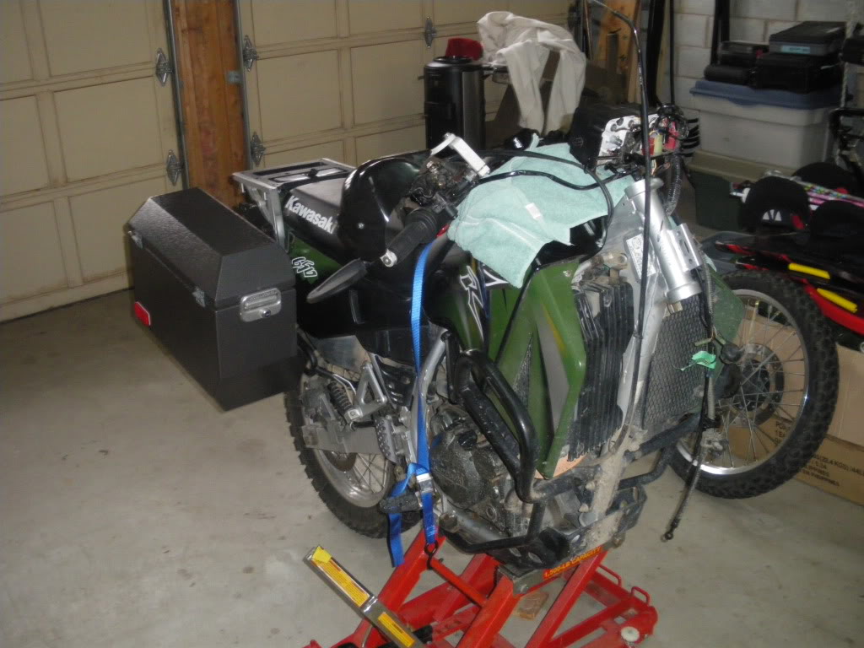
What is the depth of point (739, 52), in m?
5.312
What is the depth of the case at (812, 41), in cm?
512.2
